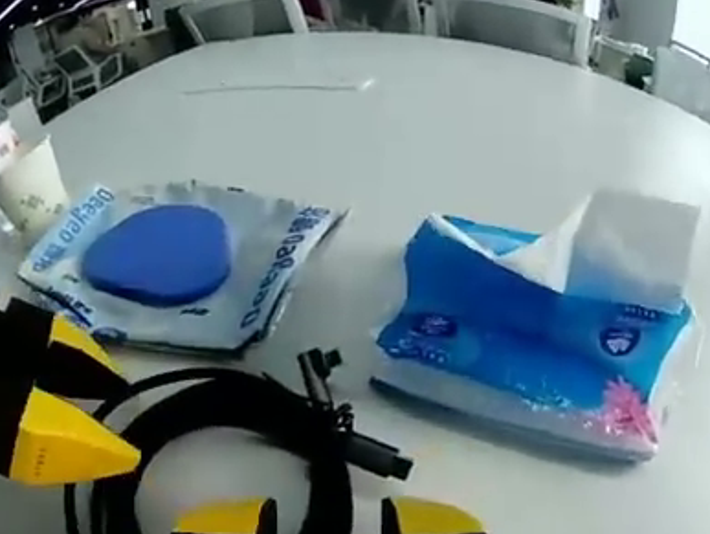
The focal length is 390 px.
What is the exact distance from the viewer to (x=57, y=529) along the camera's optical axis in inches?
4.23

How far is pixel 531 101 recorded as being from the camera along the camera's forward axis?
521 millimetres

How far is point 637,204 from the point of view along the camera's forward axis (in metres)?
0.12

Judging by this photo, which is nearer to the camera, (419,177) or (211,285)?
(211,285)

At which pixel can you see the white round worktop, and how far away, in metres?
(527, 116), 0.460 metres

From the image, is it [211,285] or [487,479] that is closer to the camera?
[487,479]

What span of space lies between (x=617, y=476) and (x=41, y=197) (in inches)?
16.84

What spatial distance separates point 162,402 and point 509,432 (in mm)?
153

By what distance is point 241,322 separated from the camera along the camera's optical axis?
0.19 metres

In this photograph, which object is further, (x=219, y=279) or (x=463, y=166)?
(x=463, y=166)

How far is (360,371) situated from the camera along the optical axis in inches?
6.90

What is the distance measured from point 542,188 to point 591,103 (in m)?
0.46

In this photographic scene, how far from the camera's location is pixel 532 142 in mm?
390

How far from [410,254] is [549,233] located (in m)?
0.06

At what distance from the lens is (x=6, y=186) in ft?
0.70

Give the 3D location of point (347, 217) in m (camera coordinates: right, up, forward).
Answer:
(-0.005, 0.034, 0.266)

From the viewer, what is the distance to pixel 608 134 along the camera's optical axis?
0.46 meters

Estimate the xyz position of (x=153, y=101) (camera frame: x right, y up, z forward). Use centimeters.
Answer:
(-34.1, 30.6, 57.7)
